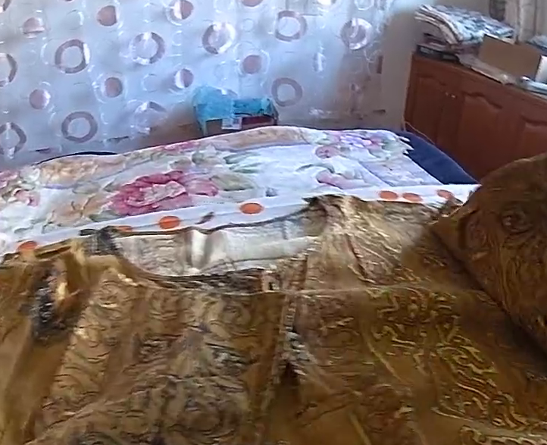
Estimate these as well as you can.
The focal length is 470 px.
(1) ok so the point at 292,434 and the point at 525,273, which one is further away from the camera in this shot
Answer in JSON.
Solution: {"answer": "point at 525,273"}
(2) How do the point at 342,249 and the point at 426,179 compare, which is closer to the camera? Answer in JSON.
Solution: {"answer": "point at 342,249"}
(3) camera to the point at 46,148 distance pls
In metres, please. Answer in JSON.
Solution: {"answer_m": 1.90}
